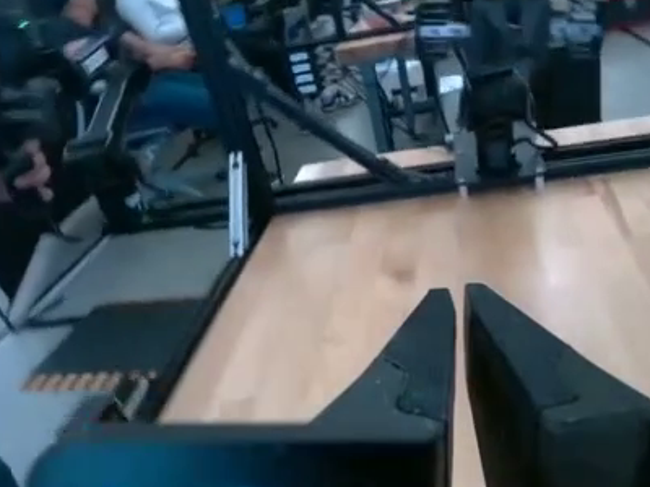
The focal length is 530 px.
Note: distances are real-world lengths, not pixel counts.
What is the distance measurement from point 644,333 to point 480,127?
14.38 inches

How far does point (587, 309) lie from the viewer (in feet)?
1.573

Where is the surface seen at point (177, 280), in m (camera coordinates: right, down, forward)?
(-0.189, 0.047, 0.727)

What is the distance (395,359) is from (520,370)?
0.017 metres

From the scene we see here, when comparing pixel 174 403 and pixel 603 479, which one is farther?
pixel 174 403

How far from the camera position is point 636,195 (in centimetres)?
61.8

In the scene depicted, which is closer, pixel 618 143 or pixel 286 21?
pixel 618 143

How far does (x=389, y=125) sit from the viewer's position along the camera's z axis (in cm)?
215.6

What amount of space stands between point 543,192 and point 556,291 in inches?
8.61

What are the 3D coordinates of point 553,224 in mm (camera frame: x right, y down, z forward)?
(279, -23, 614)

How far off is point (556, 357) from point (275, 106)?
730mm

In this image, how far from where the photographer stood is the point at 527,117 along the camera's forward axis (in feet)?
2.234

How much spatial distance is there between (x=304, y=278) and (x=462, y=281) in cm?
19.4

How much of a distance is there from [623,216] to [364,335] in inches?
13.48

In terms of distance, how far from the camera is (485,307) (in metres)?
0.095

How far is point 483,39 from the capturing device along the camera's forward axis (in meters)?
0.473

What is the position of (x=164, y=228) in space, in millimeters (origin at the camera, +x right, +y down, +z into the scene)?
(-251, -26, 885)

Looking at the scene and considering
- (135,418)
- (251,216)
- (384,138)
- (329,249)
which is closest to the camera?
(135,418)

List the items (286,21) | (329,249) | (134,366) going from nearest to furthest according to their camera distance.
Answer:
(134,366) < (329,249) < (286,21)

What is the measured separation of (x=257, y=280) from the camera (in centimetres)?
67.9

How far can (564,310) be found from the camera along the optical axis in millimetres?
486

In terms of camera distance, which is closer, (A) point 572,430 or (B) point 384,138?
(A) point 572,430

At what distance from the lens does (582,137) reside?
0.798 metres
